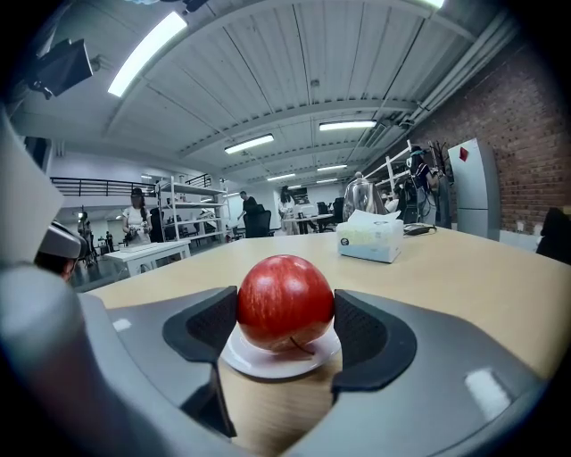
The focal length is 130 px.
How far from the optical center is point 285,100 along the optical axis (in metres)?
1.80

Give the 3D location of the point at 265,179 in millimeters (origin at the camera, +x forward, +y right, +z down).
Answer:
(4608, -779, -1636)

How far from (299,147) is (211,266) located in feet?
13.63

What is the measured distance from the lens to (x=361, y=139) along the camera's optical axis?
3.04 m

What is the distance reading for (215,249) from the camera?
0.58m

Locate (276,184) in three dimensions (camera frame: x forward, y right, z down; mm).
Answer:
(4837, -415, -1536)

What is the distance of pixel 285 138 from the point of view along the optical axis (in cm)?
310.9

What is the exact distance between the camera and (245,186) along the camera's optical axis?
4.85 m

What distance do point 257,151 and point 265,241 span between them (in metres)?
3.73

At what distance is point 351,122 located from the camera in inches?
79.56

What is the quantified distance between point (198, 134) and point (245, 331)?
3471 millimetres

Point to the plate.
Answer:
(267, 361)

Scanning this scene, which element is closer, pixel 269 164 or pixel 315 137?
pixel 315 137

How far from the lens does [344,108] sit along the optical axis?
1824mm

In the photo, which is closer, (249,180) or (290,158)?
(290,158)

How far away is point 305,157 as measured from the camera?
4189mm

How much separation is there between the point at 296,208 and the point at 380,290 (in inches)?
89.93

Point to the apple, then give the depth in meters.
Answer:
(285,300), 0.067 meters

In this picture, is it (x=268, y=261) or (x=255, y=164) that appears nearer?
(x=268, y=261)
